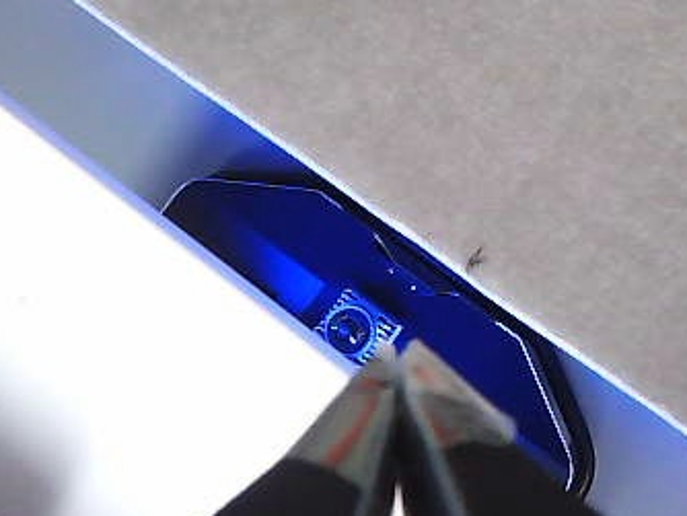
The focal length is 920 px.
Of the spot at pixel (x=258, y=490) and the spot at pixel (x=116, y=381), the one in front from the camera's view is the spot at pixel (x=258, y=490).
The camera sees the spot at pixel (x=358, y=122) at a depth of 337 mm.
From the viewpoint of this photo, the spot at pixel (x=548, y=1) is 321 mm away.
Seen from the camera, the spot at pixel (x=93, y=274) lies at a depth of 363 mm.
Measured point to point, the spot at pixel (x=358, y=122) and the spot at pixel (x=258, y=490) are 256 mm apart.
